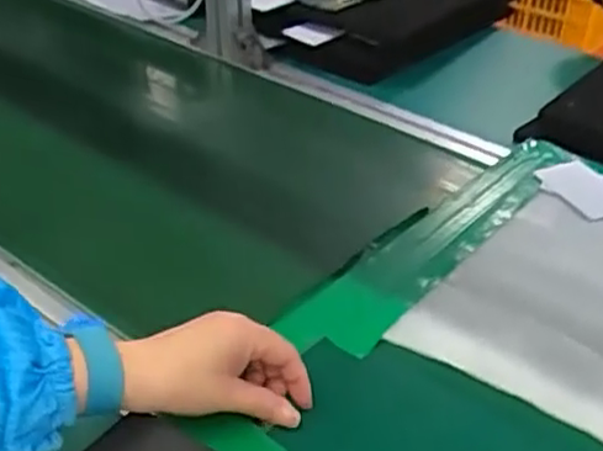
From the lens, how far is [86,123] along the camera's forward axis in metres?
0.960

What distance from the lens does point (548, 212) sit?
655 mm

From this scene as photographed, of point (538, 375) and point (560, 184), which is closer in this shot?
point (538, 375)

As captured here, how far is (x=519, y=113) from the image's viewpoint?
3.033 feet

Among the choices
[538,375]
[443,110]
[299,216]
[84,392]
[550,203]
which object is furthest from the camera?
[443,110]

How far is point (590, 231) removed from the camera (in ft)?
2.087

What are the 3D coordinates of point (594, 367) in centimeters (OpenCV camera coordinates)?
(19.8, 9.6, 51.6)

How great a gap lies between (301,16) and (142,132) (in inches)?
9.48

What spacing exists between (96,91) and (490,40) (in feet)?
1.611

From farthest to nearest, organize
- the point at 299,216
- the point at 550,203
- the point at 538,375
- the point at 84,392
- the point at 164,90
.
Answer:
the point at 164,90 → the point at 299,216 → the point at 550,203 → the point at 538,375 → the point at 84,392

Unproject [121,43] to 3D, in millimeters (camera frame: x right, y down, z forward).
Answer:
(-258, -260, 1129)

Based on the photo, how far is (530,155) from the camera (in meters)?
0.739

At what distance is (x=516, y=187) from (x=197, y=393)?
37.8cm

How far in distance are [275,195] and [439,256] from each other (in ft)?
0.739

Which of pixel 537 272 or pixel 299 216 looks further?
pixel 299 216

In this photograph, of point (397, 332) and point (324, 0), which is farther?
point (324, 0)

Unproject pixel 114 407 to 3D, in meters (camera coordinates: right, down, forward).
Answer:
(-0.107, 0.104, 0.434)

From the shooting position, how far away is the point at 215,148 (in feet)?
2.808

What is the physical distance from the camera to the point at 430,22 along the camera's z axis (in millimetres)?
913

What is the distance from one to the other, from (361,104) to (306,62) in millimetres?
117

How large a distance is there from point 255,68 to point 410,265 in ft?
1.460

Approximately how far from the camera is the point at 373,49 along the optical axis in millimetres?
936

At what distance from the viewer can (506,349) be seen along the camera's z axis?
20.67 inches
